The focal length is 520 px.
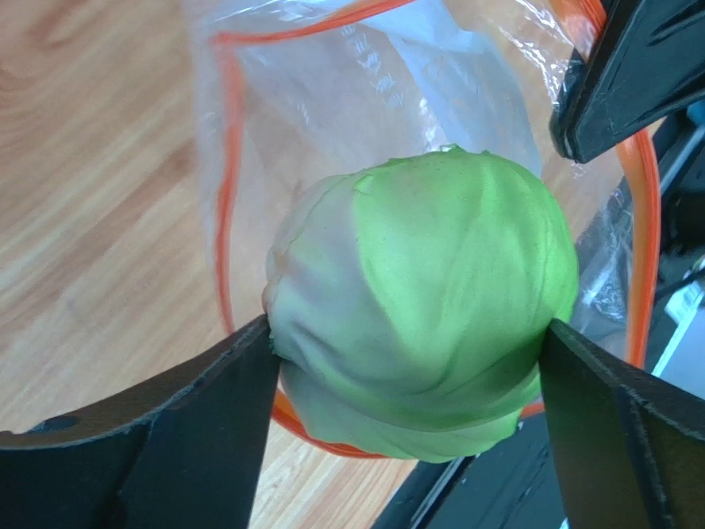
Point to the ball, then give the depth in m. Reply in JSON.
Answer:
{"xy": [423, 291], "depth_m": 0.117}

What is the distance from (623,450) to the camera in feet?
0.273

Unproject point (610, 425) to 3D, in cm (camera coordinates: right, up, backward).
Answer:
(4.7, -2.9, -8.9)

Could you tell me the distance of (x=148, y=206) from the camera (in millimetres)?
324

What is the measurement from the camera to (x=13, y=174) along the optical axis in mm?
301

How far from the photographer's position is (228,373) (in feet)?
0.349

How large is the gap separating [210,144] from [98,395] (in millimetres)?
163

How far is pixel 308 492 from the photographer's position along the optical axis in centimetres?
35.9

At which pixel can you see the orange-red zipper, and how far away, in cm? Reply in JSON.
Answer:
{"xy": [224, 190], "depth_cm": 33.8}

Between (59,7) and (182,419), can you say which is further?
(59,7)

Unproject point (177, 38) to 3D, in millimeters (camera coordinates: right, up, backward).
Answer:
(-106, 138, -328)

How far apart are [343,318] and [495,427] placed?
5.2 centimetres

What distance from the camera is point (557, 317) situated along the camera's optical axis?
131mm

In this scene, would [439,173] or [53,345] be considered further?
[53,345]

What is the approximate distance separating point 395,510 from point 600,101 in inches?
13.48

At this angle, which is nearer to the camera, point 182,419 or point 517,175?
point 182,419

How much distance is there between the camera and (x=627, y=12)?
0.129 meters

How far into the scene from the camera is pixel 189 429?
0.295 feet

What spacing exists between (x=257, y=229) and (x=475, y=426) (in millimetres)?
242
